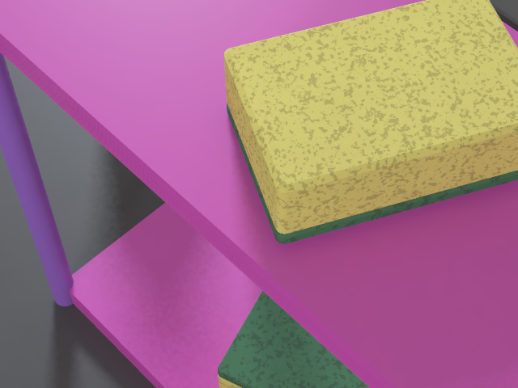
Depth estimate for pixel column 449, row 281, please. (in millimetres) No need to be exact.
376
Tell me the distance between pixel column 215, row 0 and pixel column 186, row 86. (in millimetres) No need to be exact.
47
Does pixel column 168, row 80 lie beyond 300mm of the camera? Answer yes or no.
yes
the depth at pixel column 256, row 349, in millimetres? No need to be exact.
592
